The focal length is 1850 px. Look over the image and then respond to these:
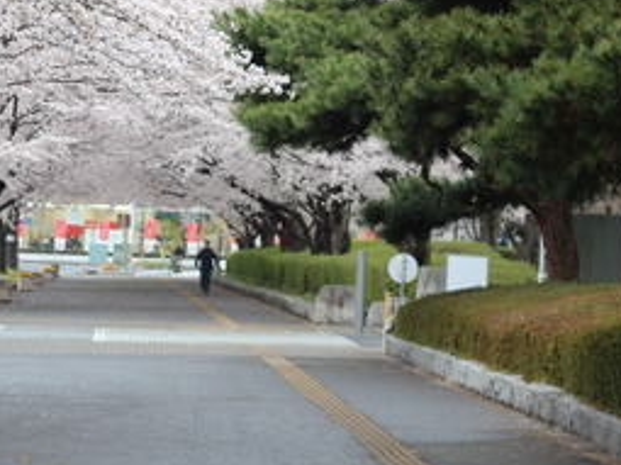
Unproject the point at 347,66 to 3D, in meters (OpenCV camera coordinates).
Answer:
(0.51, -2.31, 25.82)

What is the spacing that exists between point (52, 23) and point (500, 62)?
722 cm

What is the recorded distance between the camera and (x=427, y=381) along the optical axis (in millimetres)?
23774

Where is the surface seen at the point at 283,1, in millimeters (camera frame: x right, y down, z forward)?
(-445, -3868, 30864)

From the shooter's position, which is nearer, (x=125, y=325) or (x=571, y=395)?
(x=571, y=395)

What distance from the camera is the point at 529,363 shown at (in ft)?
66.0

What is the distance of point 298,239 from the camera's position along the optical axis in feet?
219

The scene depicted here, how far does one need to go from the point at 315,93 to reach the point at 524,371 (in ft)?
23.2

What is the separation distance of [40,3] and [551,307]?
778 centimetres

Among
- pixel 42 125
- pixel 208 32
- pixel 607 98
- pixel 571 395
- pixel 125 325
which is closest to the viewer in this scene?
pixel 607 98

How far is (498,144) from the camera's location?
1435 cm

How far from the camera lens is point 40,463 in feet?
43.9

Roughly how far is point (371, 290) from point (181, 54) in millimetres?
20354

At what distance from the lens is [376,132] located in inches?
848

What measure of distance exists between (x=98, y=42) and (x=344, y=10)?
430 inches

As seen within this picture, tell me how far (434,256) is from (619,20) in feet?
152

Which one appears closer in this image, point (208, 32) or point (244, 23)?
point (208, 32)

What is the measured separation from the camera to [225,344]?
31928 mm

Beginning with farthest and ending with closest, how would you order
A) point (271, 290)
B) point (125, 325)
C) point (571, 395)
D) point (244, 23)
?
point (271, 290), point (125, 325), point (244, 23), point (571, 395)

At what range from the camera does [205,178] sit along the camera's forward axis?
63230mm

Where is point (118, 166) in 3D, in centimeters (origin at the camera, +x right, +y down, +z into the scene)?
(-662, -226, 6349)

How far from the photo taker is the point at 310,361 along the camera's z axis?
89.6 feet

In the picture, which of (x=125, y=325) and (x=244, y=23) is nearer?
(x=244, y=23)
